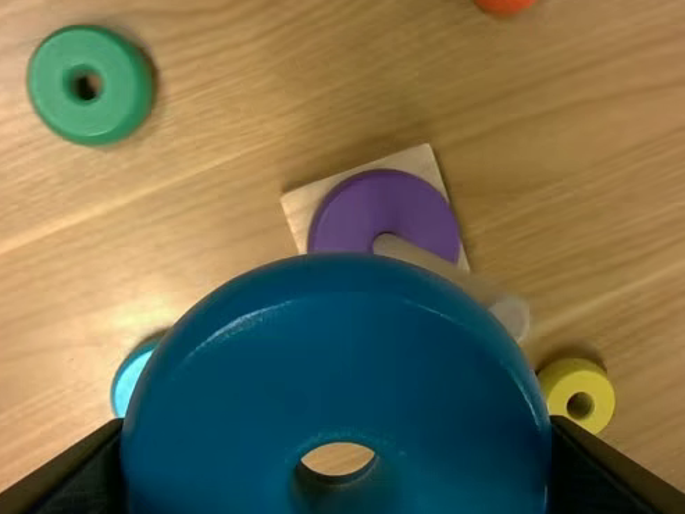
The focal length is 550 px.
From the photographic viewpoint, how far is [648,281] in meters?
0.333

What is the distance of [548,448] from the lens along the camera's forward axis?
7.8cm

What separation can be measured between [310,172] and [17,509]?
0.251 m

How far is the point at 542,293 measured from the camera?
1.068 feet

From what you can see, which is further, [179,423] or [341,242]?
[341,242]

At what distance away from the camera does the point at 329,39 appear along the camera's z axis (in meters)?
0.291

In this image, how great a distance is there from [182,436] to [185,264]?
235 mm

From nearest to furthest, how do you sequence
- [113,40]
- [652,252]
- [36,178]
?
[113,40], [36,178], [652,252]

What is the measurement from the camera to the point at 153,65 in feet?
0.924

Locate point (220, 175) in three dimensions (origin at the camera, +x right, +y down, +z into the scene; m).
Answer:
(-0.066, -0.044, 0.293)

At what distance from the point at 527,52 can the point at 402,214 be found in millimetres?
125

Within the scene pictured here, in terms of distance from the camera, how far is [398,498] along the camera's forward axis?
0.254 ft

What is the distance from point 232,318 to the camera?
0.071 meters

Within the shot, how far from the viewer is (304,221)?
0.926ft

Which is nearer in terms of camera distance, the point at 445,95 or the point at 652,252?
the point at 445,95

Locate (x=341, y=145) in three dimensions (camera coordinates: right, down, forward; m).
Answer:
(-0.001, -0.061, 0.299)

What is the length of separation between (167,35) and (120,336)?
0.536 feet
